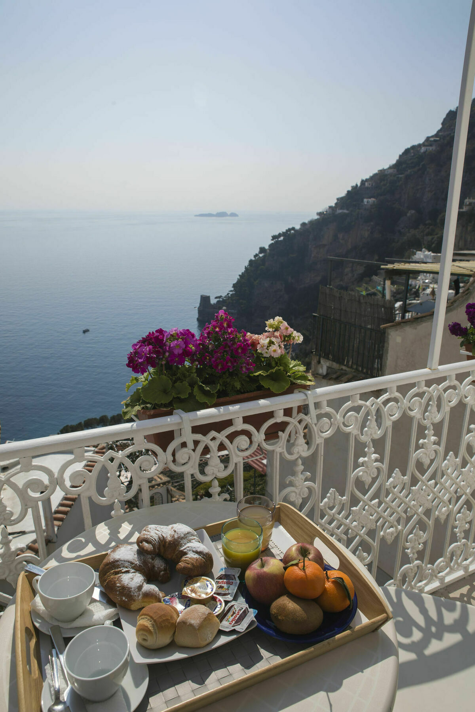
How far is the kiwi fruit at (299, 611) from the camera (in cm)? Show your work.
Edge pixels: (270, 613), (323, 613)
Actual span: about 9.6 cm
Span in the image = 323 - 270 = 53 px
Focal length: about 410 px
Depth = focal length * actual span / span in the image = 410 * 9.6 / 53 = 74.3 cm
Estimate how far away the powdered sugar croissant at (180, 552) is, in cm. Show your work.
Edge pixels: (144, 527), (212, 567)
Actual span: about 17.5 cm
Span in the image = sqrt((212 - 144)^2 + (567 - 527)^2) = 79 px
Depth = focal length * actual span / span in the image = 410 * 17.5 / 79 = 90.8 cm
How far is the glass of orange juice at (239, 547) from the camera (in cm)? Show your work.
Edge pixels: (241, 518), (242, 577)
Actual span: about 13.2 cm
Span in the image = sqrt((242 - 241)^2 + (577 - 518)^2) = 59 px
Depth = focal length * actual span / span in the image = 410 * 13.2 / 59 = 91.7 cm
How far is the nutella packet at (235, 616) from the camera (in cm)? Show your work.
Edge pixels: (220, 618), (253, 618)
Actual span: about 6.2 cm
Span in the image = 253 - 220 = 33 px
Depth = focal length * actual span / span in the image = 410 * 6.2 / 33 = 77.0 cm
